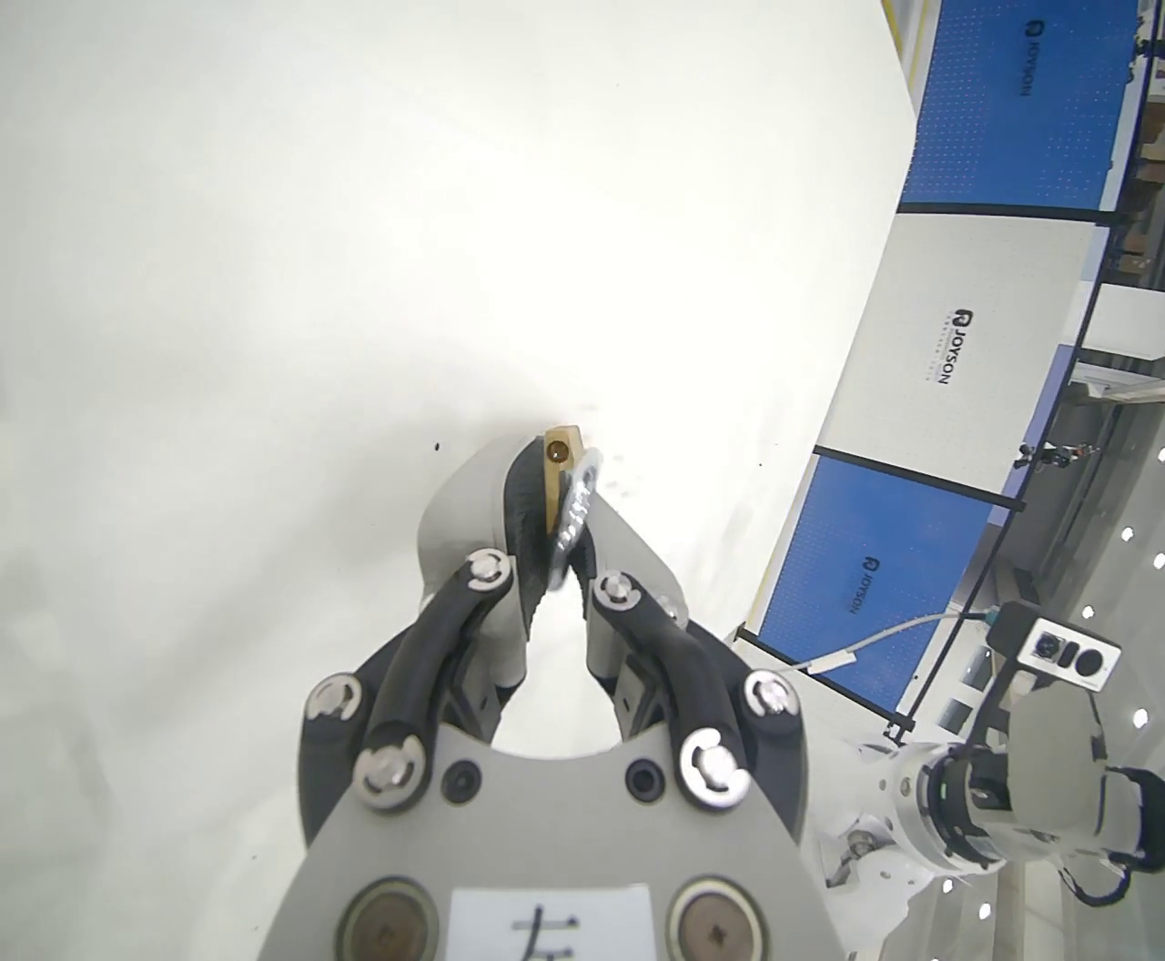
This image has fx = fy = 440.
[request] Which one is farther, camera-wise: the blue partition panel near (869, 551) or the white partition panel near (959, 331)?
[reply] blue partition panel
